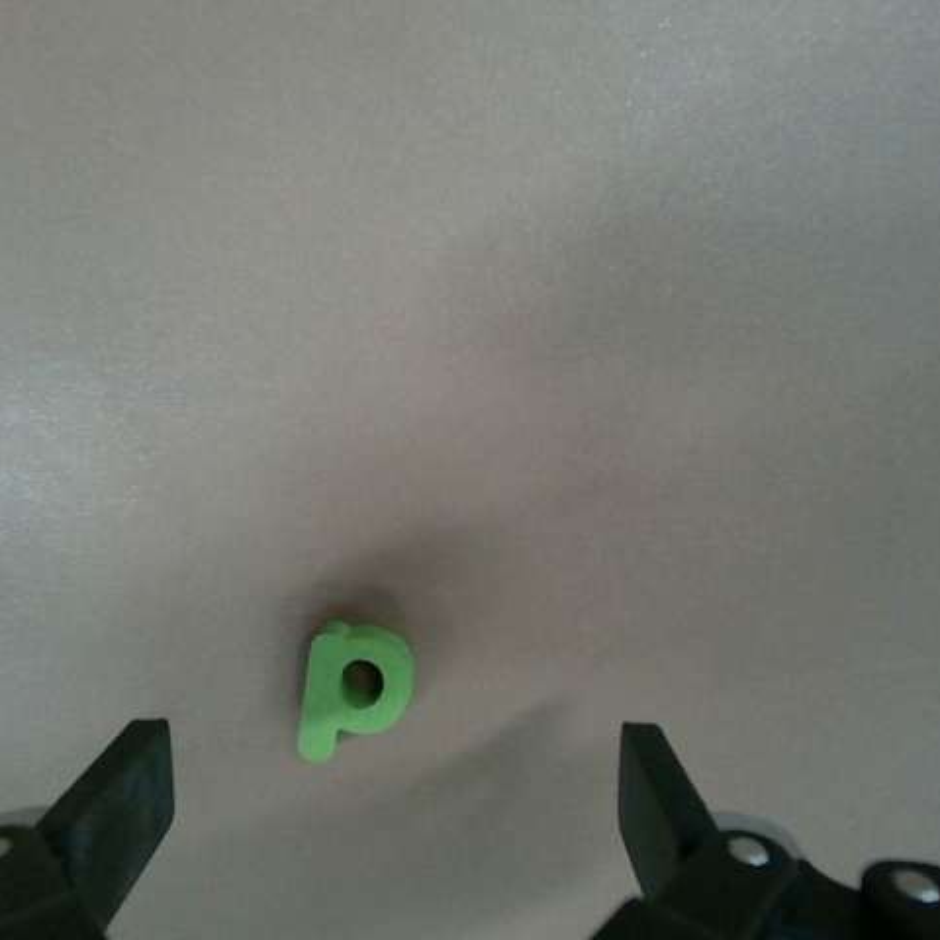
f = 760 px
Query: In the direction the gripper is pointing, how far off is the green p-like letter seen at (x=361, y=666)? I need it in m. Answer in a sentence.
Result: Measured along the approach axis, the fingertips are short of the green p-like letter seen at (x=361, y=666) by 0.016 meters.
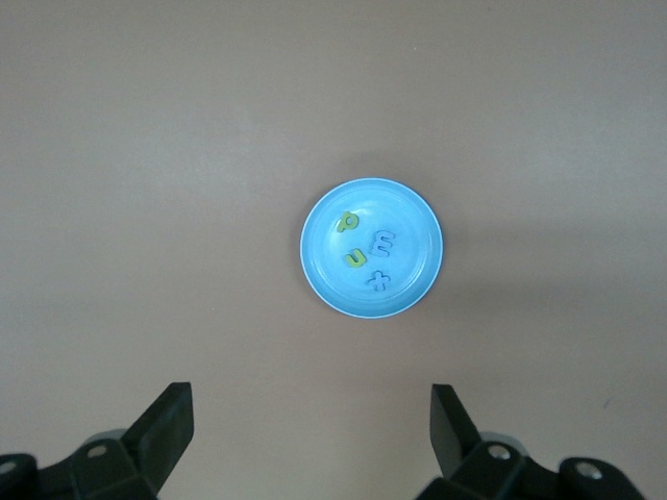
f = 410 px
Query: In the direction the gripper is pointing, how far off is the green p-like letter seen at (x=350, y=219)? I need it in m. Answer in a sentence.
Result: Measured along the approach axis, the fingertips are short of the green p-like letter seen at (x=350, y=219) by 0.427 meters.
